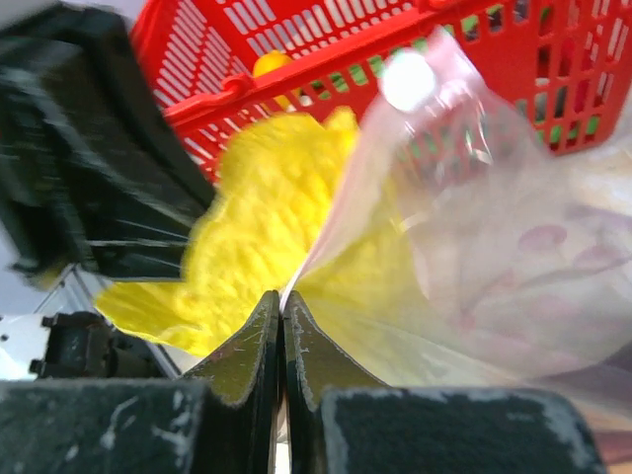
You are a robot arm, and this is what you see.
Q1. Is the distance from the camera to point (124, 39) greater than the distance to point (543, 86)? True or false?
A1. false

Q2. How much distance separates the camera from point (73, 185)? Report lengths in mm. Just the number.
A2. 156

Q3. Range to point (149, 193)? Report lengths in mm. Just the number.
A3. 157

Q4. Camera distance of point (583, 118)? Report lengths in mm. Just the number.
A4. 377

Q5. How far off is point (596, 163) from whoever took this picture? Report lengths in mm. Just the number.
A5. 415

Q6. From the camera, how far is point (122, 32)? Report lengths in mm. Just the number.
A6. 151

